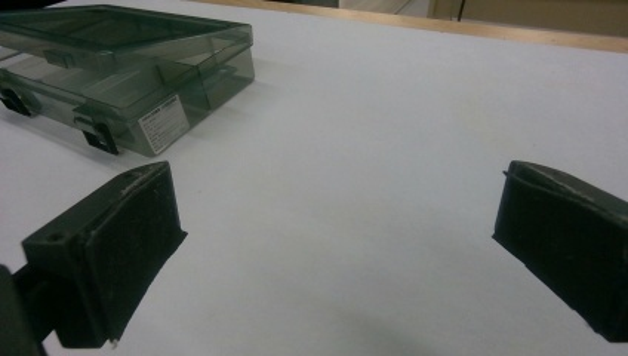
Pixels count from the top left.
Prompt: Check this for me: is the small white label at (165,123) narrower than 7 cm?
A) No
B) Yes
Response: B

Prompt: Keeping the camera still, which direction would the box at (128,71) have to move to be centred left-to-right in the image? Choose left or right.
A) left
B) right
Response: B

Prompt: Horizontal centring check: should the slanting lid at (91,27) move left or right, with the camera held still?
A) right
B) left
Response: A

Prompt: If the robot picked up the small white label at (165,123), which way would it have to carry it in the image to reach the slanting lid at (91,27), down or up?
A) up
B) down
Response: A

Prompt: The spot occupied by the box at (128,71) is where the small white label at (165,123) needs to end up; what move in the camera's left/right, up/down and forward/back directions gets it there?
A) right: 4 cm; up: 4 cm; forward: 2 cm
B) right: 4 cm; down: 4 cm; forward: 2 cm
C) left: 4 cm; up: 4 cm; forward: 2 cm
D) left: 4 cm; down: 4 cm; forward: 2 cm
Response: C

